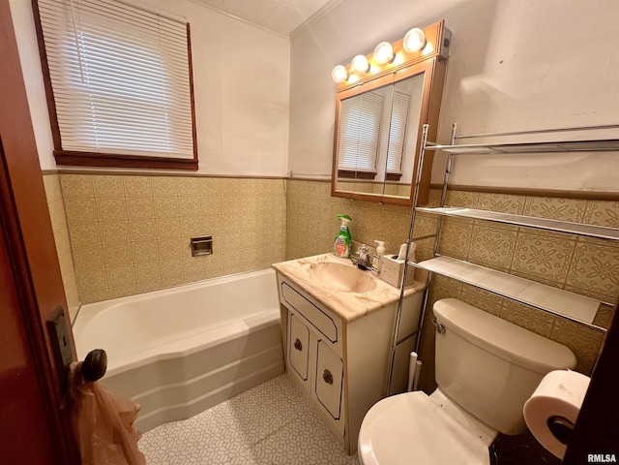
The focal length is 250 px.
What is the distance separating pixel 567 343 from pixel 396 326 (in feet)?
1.85

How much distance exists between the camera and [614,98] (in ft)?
2.38

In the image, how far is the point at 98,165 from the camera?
5.07ft

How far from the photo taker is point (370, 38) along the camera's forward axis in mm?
1387

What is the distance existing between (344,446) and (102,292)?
177 cm

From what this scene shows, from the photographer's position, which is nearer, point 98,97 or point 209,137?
point 98,97

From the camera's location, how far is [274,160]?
219 cm

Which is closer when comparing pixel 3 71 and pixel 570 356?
pixel 3 71

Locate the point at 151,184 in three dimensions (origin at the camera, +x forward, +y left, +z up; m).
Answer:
(1.73, 1.10, 0.33)

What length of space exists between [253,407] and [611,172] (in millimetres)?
1865

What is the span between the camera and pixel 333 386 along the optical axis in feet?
4.01

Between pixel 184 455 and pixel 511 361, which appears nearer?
pixel 511 361

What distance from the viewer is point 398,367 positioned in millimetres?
1296

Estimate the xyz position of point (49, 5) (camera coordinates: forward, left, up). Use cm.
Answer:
(130, 135, 118)

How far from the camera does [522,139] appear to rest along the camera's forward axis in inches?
35.4

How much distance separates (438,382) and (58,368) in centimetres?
122

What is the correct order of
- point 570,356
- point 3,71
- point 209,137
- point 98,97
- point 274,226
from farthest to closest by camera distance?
1. point 274,226
2. point 209,137
3. point 98,97
4. point 570,356
5. point 3,71

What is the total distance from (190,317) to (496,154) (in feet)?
7.13

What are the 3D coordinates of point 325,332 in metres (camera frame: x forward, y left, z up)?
(1.13, -0.07, -0.45)

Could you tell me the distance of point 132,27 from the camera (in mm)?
1512

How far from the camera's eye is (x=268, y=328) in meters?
1.58

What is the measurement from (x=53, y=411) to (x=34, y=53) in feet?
5.81

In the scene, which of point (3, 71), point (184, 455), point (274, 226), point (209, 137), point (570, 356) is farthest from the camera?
point (274, 226)
